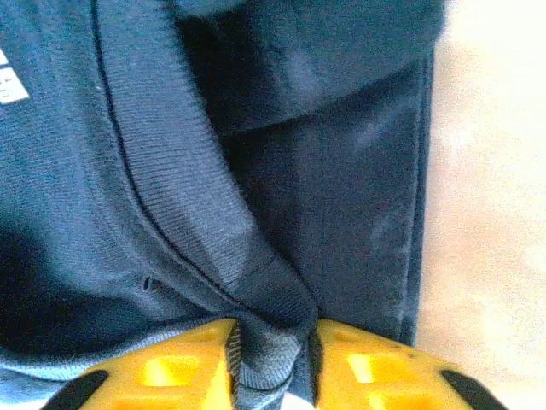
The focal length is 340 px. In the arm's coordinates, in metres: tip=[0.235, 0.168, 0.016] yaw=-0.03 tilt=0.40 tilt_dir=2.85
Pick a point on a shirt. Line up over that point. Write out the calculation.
Shirt: pixel (171, 171)
Spot straight below the gripper: (275, 335)
Gap right in the picture ≈ -0.022 m
Gap up in the picture ≈ 0.047 m
Picture right, in the arm's axes = (cos(yaw), sin(yaw)) = (cos(-0.03), sin(-0.03)) = (1.000, -0.030)
Picture up, in the arm's axes = (-sin(yaw), cos(yaw)) = (0.030, 1.000)
Move = gap right × picture right + gap up × picture up = -0.022 × (1.000, -0.030) + 0.047 × (0.030, 1.000) = (-0.021, 0.048) m
Target = tip + move = (0.235, 0.168) + (-0.021, 0.048) = (0.214, 0.216) m
Length of the move = √((-0.021)² + 0.048²) = 0.052 m
Already lined up (within 0.02 m)? 0.052 ≥ 0.02, so no
